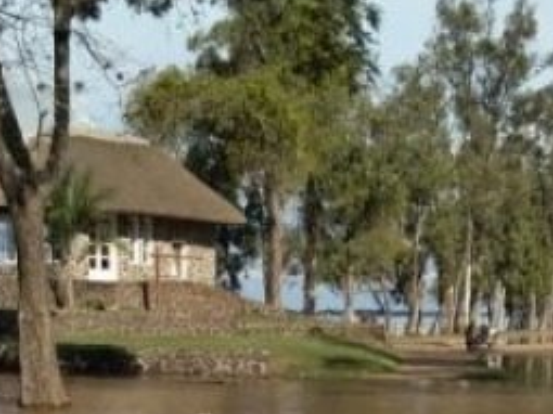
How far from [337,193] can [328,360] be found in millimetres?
23211

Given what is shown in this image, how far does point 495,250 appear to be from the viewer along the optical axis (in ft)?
233

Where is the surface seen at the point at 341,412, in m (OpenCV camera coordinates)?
(1.21, 3.82, 24.83)

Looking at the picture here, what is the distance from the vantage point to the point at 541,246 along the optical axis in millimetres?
73810

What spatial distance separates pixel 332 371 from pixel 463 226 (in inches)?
1305

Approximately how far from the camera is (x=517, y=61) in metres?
69.9

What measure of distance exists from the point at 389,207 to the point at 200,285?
48.3 feet

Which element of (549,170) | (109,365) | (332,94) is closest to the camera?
(109,365)

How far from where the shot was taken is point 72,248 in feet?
144

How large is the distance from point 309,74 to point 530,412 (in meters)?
7.80

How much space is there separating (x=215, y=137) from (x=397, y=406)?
29.7 metres

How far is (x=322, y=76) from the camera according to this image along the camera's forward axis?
84.5 ft

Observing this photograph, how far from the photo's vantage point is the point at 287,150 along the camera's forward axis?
4977 centimetres

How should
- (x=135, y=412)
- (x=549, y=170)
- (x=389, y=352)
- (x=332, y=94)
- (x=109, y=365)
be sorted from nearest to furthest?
(x=135, y=412) → (x=109, y=365) → (x=389, y=352) → (x=332, y=94) → (x=549, y=170)

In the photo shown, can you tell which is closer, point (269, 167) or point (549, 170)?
point (269, 167)

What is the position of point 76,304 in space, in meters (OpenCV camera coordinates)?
(-6.44, 3.15, 43.18)

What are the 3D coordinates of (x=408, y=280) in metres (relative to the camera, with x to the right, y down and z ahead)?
(6.87, 3.84, 70.08)

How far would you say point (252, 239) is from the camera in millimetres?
64669

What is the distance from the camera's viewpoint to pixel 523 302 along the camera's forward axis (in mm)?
78811

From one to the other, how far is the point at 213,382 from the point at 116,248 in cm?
1802

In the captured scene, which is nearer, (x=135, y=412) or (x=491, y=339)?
(x=135, y=412)

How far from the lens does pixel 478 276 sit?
2882 inches
